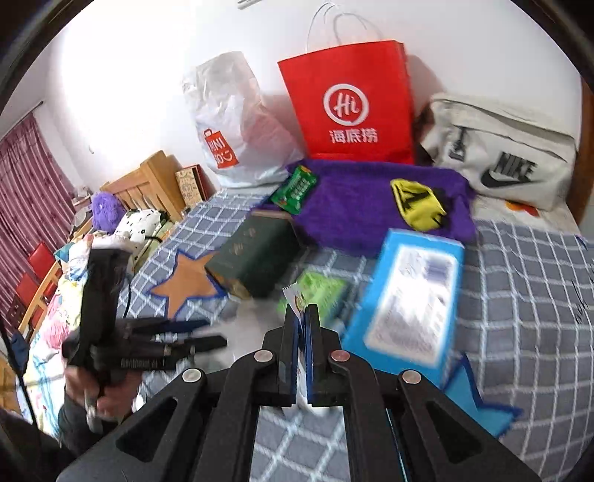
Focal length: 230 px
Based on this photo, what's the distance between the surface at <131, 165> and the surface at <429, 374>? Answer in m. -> approx. 1.582m
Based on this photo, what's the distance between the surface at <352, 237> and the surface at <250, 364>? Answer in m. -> approx. 0.239m
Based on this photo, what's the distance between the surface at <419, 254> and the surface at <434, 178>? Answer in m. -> approx. 0.226m
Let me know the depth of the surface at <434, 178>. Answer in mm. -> approx. 348mm
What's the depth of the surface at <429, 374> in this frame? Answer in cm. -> approx. 13.7cm
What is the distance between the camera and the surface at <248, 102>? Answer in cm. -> approx. 37.5cm
